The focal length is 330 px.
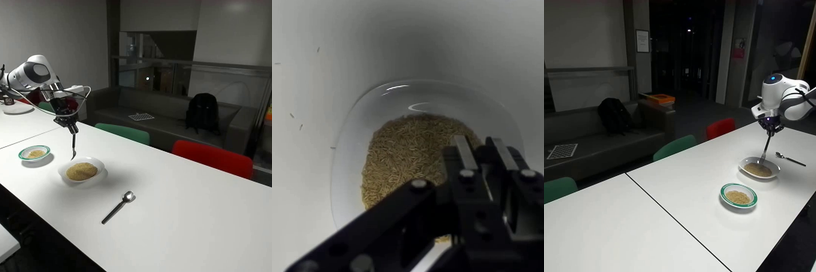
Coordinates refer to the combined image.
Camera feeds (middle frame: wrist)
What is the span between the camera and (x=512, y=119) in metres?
0.409

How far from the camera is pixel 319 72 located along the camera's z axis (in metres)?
0.430

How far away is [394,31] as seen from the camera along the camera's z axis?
43.2cm

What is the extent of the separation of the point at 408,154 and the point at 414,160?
0.035 ft

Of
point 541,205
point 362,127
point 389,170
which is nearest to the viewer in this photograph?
point 541,205

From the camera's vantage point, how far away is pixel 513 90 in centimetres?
41.4

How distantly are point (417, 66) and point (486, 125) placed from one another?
0.374ft

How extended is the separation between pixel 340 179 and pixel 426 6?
0.811 ft

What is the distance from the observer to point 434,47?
16.78 inches

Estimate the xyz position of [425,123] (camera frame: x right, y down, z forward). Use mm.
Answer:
(21, -16, 401)

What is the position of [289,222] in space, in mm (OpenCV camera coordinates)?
(-142, 103, 407)

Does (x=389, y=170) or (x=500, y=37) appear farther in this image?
(x=500, y=37)

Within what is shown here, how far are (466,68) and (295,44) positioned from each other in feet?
0.736

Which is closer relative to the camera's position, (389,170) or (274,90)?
(389,170)

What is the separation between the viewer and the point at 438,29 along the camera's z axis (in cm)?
42.9

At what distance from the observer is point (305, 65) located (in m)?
0.432

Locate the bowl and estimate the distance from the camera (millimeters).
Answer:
(424,96), 418 millimeters

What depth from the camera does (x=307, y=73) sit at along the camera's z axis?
1.411 feet
